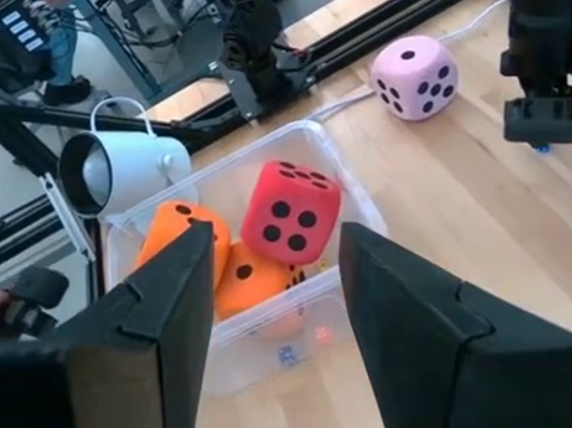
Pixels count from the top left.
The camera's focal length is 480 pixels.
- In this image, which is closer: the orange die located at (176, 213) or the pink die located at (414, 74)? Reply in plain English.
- Looks like the orange die.
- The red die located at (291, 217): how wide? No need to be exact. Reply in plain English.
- Somewhere near 0.08 m.
